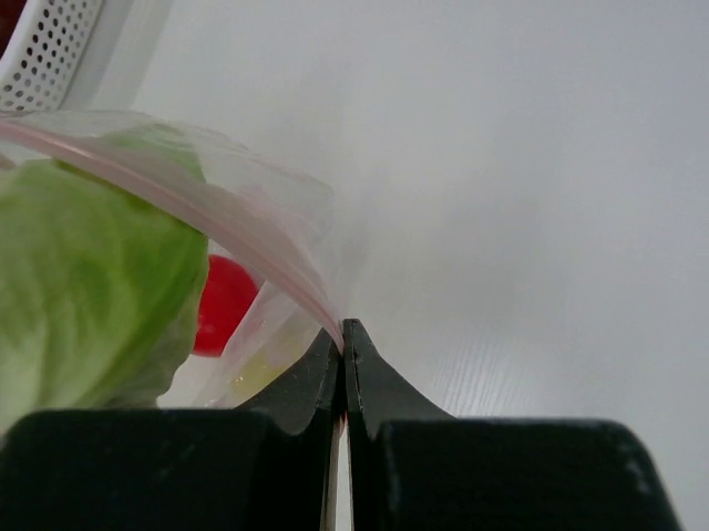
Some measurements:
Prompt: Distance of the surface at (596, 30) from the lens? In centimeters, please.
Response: 40.0

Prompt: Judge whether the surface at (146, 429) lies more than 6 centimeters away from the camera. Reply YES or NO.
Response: NO

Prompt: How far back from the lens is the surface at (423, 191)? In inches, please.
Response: 15.2

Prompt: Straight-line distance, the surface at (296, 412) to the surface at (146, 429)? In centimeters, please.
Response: 4.4

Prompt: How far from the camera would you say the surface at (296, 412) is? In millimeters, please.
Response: 74

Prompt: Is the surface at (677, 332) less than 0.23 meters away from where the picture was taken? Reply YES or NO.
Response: NO

